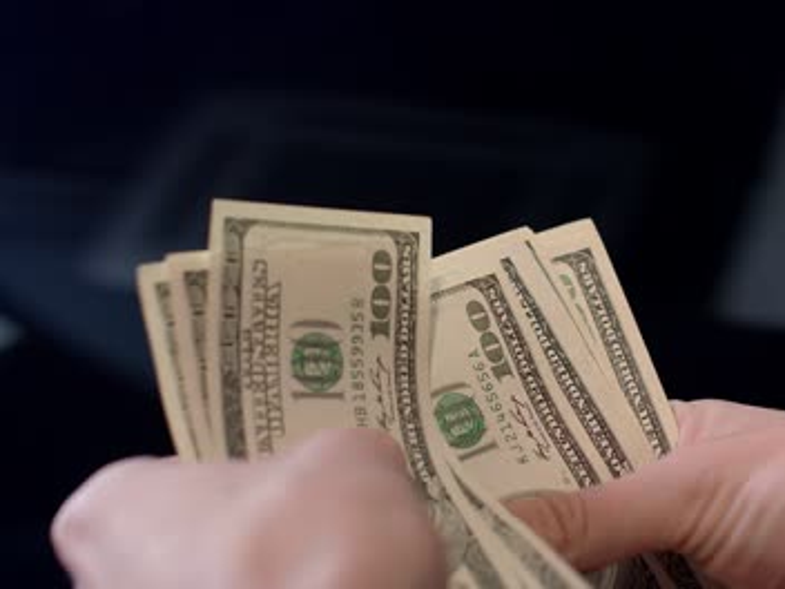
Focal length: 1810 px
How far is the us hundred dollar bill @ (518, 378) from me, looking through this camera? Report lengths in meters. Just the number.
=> 0.531
